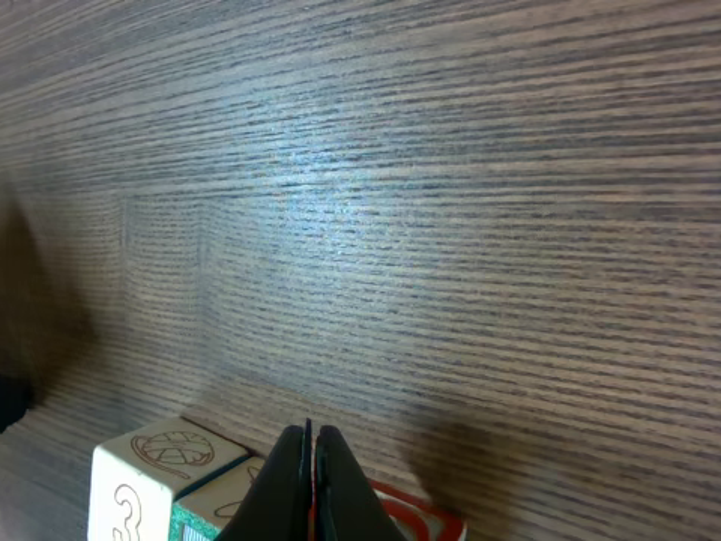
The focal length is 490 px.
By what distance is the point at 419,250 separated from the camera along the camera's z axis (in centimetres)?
11.1

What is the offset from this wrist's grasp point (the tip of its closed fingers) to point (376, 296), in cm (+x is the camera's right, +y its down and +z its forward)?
(1.3, -2.8, 2.1)

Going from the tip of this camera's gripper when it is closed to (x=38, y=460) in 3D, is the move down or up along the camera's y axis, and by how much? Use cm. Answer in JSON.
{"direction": "down", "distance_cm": 4.3}

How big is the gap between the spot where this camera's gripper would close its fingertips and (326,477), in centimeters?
2.5

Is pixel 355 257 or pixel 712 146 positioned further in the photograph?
pixel 355 257

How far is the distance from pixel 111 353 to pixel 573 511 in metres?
0.143

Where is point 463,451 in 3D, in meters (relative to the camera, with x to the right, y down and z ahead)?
(0.022, 0.039, 0.108)

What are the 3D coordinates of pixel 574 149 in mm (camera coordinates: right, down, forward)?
(40, -23, 96)

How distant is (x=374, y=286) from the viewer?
11.6cm

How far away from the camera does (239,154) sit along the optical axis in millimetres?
132

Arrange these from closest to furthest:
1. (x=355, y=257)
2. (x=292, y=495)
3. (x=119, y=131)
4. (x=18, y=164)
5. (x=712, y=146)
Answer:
(x=292, y=495) → (x=712, y=146) → (x=355, y=257) → (x=119, y=131) → (x=18, y=164)

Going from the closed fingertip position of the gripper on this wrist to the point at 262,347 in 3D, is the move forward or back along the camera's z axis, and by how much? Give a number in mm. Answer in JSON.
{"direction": "forward", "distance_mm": 37}

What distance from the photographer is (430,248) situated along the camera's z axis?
0.109m

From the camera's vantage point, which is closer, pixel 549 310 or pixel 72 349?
pixel 549 310

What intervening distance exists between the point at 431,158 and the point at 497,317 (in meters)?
0.037

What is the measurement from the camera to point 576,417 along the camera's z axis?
0.323ft

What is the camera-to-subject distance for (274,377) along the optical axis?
0.130 metres

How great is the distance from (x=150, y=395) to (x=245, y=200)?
7.3 centimetres

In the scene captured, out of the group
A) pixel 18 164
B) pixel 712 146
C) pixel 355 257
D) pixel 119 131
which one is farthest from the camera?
pixel 18 164

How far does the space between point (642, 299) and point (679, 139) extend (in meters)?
0.029

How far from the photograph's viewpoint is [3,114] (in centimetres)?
18.5

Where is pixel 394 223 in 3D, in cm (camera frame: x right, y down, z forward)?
(0.7, -1.1, 11.3)

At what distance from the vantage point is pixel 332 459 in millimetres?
76

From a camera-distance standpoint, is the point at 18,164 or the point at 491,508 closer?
the point at 491,508

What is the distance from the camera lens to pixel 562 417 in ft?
0.326

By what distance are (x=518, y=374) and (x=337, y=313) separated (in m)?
0.043
